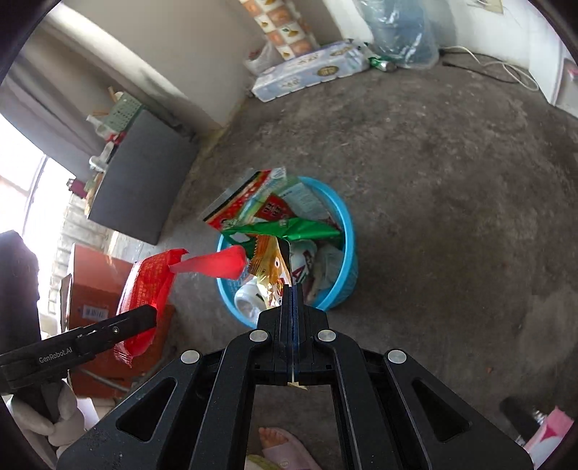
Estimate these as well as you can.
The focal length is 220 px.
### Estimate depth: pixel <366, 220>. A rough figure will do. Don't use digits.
Fifty centimetres

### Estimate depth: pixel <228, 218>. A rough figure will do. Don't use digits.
Thirty-six centimetres

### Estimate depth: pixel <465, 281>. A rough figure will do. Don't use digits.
Thirty-five centimetres

